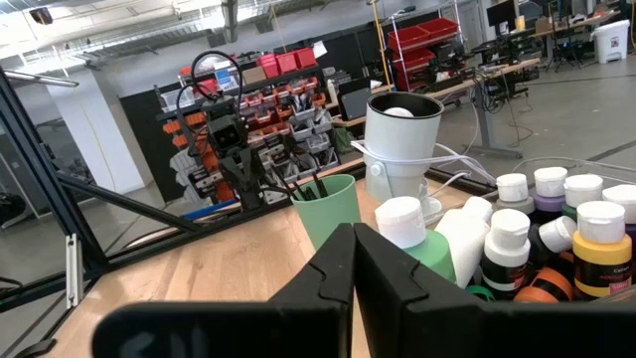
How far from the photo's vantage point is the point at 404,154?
45.3 cm

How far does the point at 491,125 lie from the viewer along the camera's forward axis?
300.0cm

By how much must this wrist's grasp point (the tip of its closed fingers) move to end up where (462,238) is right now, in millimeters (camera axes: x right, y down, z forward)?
(117, 33, 178)

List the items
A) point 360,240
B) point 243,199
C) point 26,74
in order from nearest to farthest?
point 360,240 → point 243,199 → point 26,74

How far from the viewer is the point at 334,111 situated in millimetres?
2492

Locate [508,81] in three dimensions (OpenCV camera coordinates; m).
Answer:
(1.837, -0.969, 3.127)

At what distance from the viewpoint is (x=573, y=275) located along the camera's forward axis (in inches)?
11.08

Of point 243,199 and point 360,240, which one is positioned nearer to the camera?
point 360,240

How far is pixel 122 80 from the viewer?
455.6 cm

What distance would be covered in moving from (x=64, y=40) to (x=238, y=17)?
2.099 metres

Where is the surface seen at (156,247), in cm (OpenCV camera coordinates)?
(-36.1, 14.7, 71.5)

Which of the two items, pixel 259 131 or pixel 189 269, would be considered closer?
pixel 189 269

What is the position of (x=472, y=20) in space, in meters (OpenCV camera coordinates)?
(2.346, -2.456, 4.926)

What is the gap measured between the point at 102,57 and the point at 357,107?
157.92 inches

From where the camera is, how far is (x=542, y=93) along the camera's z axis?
14.527ft

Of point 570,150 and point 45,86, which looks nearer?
point 570,150

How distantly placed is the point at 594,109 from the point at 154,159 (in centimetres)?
468.0

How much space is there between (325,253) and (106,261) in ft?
2.568

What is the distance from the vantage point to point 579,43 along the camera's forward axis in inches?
202.35

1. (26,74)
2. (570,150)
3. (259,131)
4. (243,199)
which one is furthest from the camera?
(26,74)

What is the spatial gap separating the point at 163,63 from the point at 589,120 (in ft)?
16.975

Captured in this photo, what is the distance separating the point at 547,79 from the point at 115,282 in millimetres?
6328

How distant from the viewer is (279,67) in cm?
217.1

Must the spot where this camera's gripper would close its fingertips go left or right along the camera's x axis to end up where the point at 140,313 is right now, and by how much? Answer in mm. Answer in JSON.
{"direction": "left", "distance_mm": 30}

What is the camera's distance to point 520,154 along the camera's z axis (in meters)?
2.755

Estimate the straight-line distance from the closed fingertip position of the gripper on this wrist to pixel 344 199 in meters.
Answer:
0.283

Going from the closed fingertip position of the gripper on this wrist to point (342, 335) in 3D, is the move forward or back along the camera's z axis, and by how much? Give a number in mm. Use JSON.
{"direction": "back", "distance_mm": 71}
